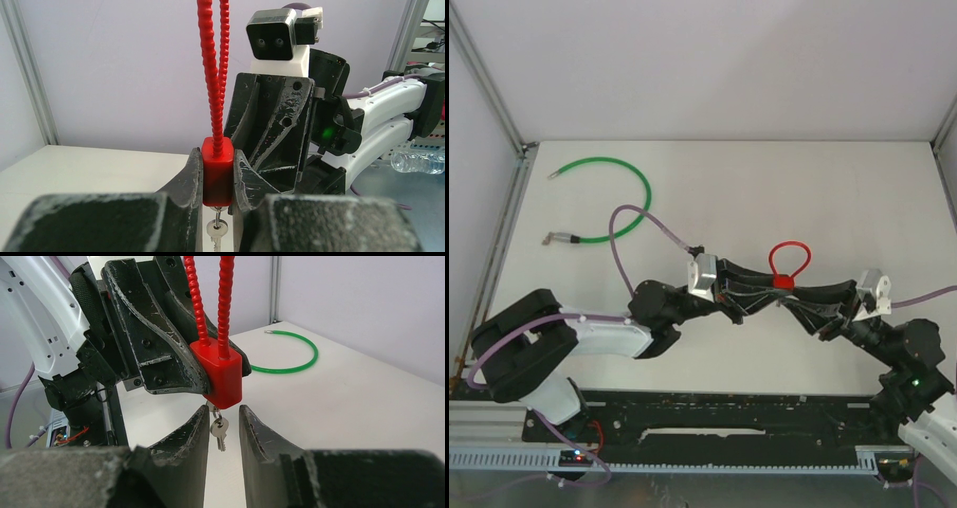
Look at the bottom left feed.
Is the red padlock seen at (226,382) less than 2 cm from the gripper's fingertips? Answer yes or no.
No.

